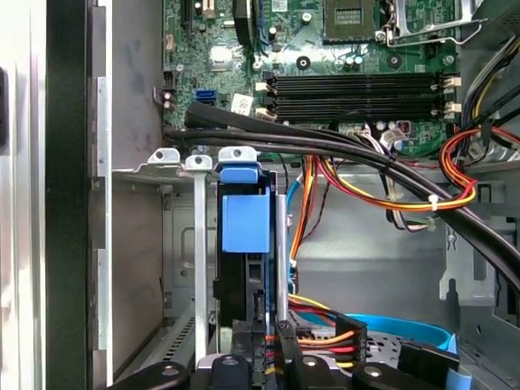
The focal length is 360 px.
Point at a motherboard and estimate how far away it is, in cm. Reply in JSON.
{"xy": [283, 48], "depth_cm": 30.2}
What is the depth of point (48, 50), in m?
0.153
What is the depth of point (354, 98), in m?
0.292
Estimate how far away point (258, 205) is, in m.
0.162
